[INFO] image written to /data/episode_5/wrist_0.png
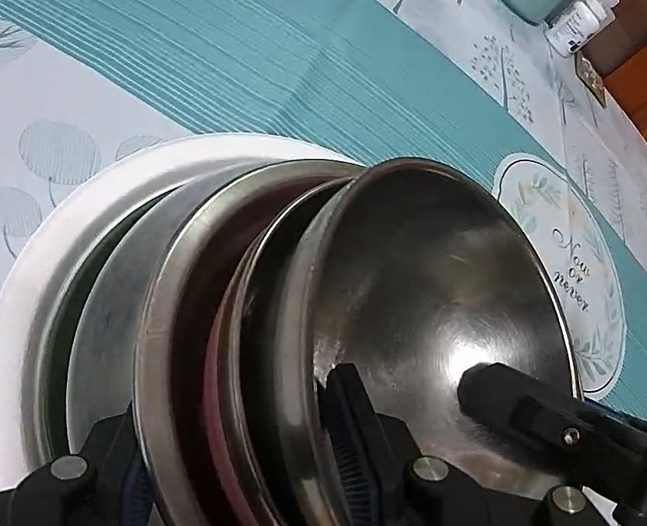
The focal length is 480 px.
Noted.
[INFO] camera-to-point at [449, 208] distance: 13.6 cm.
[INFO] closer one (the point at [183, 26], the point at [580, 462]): The point at [580, 462].
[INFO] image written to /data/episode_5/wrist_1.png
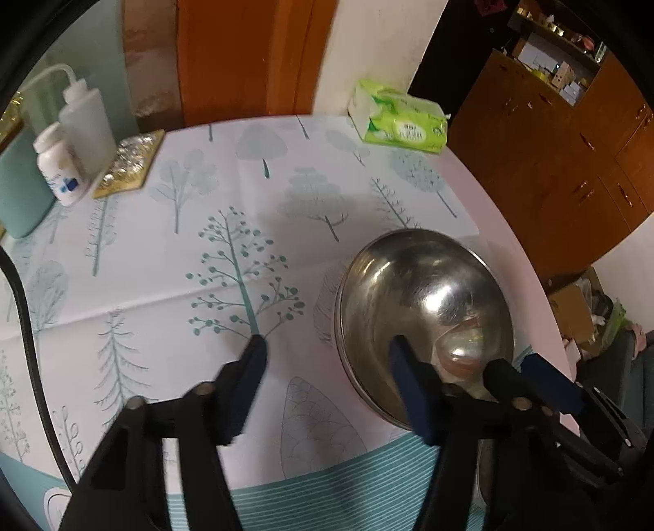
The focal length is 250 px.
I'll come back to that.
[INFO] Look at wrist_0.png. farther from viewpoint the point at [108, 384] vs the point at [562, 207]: The point at [562, 207].
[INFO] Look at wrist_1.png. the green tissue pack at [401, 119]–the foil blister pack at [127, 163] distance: 35.4 cm.
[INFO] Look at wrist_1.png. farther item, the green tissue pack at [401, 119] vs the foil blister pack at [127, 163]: The green tissue pack.
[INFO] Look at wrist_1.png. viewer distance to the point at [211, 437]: 5.6 cm.
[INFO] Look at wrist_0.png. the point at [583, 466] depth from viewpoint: 11.1 cm.
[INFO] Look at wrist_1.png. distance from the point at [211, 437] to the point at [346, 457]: 12.1 cm.
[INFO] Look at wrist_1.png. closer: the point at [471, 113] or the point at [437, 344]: The point at [437, 344].
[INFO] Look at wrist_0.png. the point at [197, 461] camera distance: 9.1 cm.
